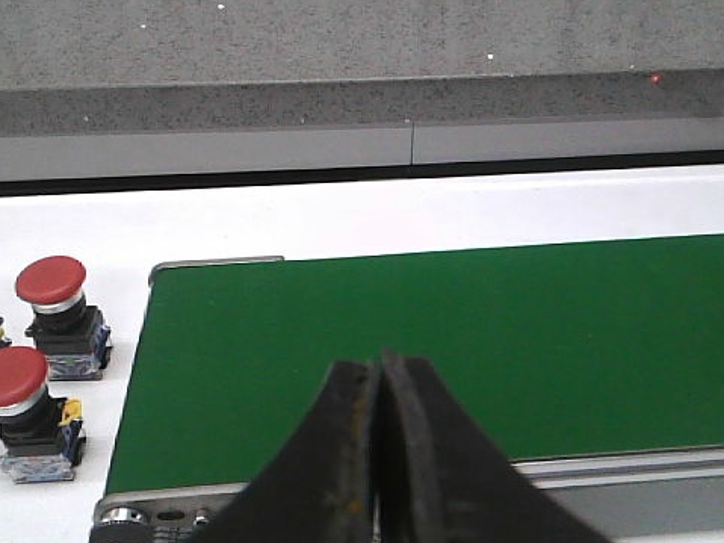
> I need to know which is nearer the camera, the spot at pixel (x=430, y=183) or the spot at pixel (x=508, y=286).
The spot at pixel (x=508, y=286).
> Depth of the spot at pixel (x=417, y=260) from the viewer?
Roughly 44.4 centimetres.
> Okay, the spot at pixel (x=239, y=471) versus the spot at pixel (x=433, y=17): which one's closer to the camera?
The spot at pixel (x=239, y=471).
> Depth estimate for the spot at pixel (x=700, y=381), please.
Roughly 37.0 centimetres.
